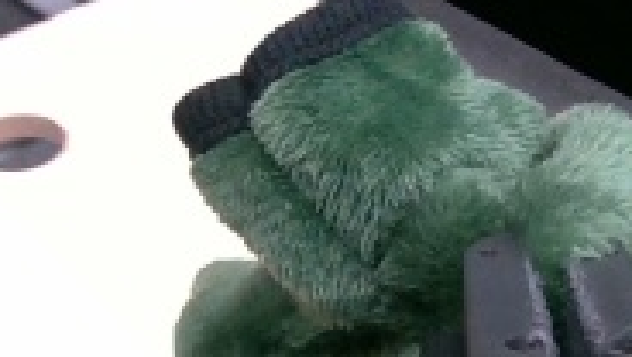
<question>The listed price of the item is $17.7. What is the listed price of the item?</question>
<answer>$17.7</answer>
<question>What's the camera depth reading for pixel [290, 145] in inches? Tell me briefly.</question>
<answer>Somewhere near 5.2 inches.</answer>
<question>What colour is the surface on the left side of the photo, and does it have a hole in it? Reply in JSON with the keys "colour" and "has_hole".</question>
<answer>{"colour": "white", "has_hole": true}</answer>
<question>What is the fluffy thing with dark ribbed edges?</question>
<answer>A green fuzzy fabric item</answer>
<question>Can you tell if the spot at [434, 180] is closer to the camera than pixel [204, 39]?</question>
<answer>yes</answer>
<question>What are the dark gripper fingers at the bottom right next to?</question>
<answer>The gripper fingers are next to the fuzzy green fabric.</answer>
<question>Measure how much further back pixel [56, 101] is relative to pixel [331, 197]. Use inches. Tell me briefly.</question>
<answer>By about 14.2 inches.</answer>
